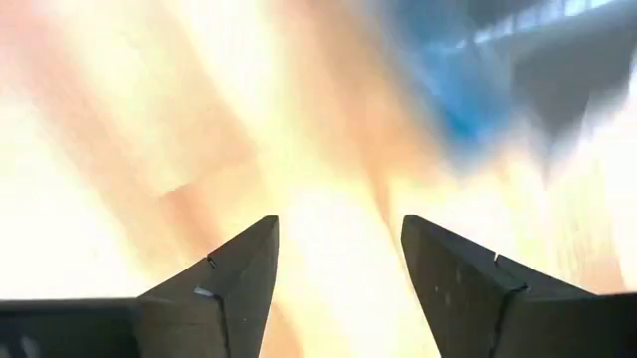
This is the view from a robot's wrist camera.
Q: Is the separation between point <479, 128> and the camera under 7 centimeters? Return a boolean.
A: False
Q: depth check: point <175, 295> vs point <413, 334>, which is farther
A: Point <413, 334>
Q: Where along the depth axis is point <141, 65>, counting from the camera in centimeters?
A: 12.0 centimeters
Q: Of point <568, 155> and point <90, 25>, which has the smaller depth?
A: Point <90, 25>
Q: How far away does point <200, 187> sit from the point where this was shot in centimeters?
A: 13.6 centimeters
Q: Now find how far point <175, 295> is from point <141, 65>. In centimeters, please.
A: 9.7 centimeters
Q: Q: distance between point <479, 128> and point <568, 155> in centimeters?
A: 4.4 centimeters
